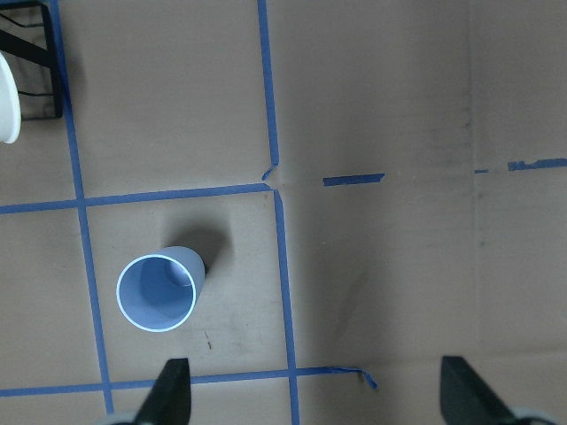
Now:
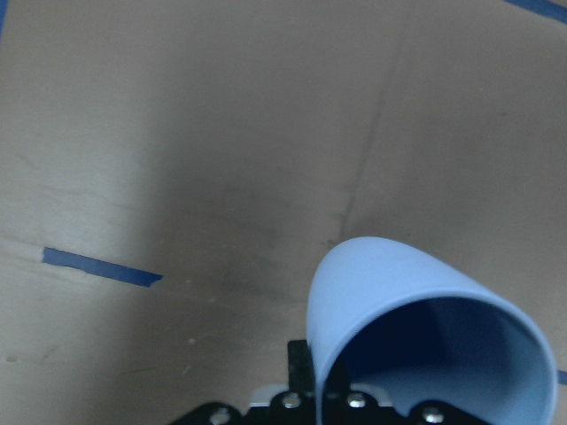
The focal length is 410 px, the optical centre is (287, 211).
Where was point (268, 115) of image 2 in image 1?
[412, 70]
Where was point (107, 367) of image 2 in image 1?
[371, 231]
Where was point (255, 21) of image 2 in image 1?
[390, 26]
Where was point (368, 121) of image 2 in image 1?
[465, 53]
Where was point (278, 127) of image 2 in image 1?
[419, 74]
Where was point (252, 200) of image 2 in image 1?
[418, 117]
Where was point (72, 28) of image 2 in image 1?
[304, 65]
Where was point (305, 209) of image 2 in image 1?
[447, 112]
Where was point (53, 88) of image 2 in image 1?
[304, 98]
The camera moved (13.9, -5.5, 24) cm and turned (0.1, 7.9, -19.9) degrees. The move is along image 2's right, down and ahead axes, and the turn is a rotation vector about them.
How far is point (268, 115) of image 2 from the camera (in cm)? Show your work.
Match in image 1: (412, 70)
Lens distortion: small
With the camera's turn undone = (412, 70) rotated by (-0.1, -7.9, 19.9) degrees = (392, 116)
Shift in x = 392 - 268 = 124 px
Pixels from centre = 392 - 287 = 105 px
Depth = (focal length * move right - pixels from centre * move ahead) / shift = (410 * 13.9 - 105 * 24) / 124 = (5699 - 2520) / 124 = 3179 / 124 = 25.6 cm
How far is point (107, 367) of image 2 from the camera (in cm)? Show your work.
Match in image 1: (371, 231)
Lens distortion: small
With the camera's turn undone = (371, 231) rotated by (-0.1, -7.9, 19.9) degrees = (303, 249)
Shift in x = 303 - 107 = 196 px
Pixels from centre = 303 - 287 = 16 px
Depth = (focal length * move right - pixels from centre * move ahead) / shift = (410 * 13.9 - 16 * 24) / 196 = (5699 - 384) / 196 = 5315 / 196 = 27.1 cm
